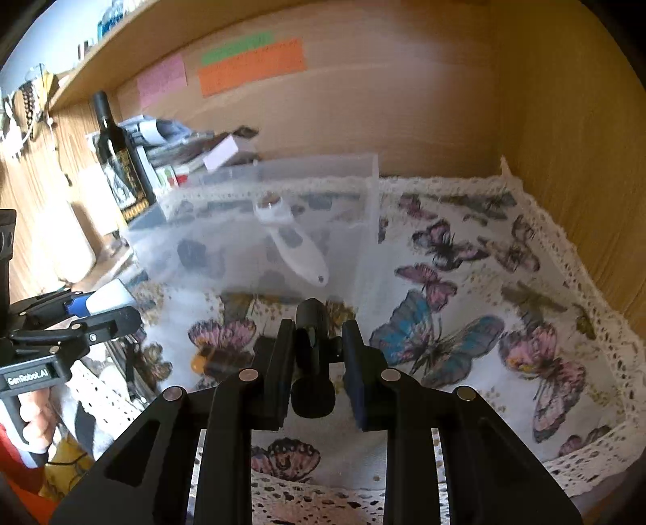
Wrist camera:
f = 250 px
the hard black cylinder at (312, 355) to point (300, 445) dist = 6.0 centimetres
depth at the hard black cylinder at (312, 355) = 10.4 centimetres
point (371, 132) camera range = 35.8 centimetres
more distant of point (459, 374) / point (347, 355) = Point (459, 374)
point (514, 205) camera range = 24.8 centimetres
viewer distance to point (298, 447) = 11.1 centimetres
